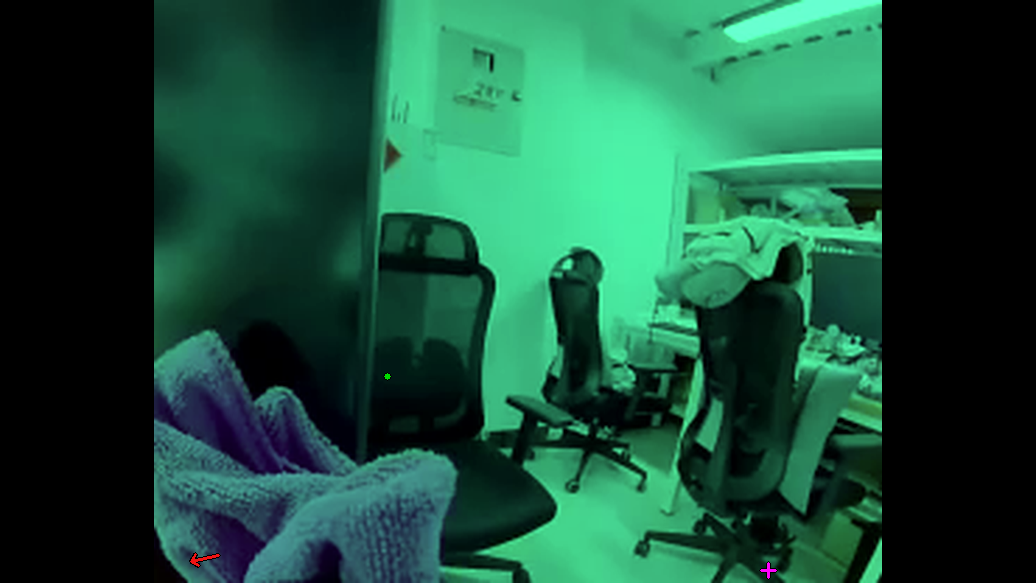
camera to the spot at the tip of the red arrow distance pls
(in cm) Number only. 6.3
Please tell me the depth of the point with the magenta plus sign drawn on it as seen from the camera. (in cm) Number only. 118.3
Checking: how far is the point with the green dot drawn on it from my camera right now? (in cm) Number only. 111.0
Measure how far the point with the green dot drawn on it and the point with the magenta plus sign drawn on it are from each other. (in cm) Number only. 139.8
